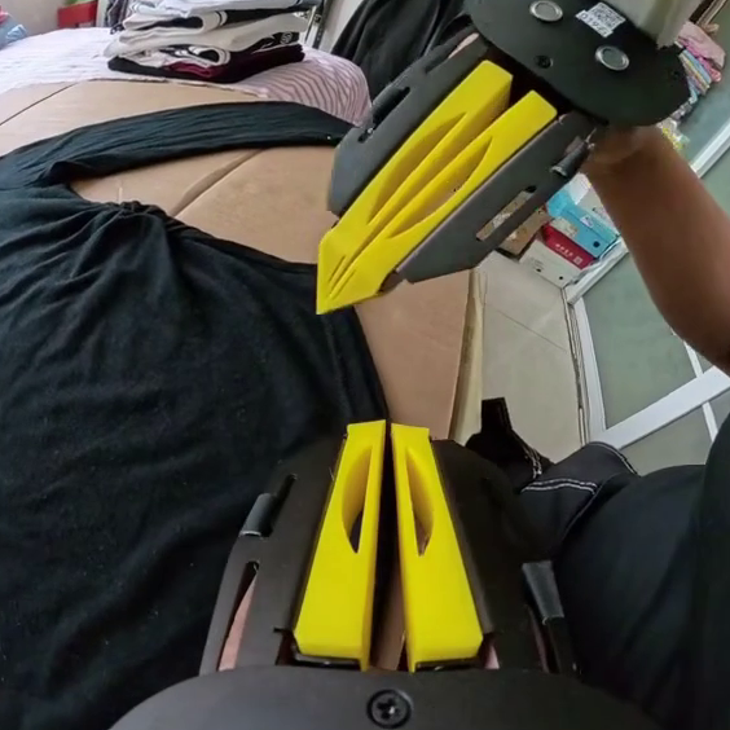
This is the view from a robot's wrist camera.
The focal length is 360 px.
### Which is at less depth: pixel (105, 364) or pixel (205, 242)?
The closer one is pixel (105, 364).

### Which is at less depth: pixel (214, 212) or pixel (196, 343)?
The closer one is pixel (196, 343).

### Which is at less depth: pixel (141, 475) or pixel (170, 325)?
The closer one is pixel (141, 475).

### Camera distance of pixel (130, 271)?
10.0 inches, roughly.

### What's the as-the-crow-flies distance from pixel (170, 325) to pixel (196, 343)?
About 1.0 inches, straight-line.

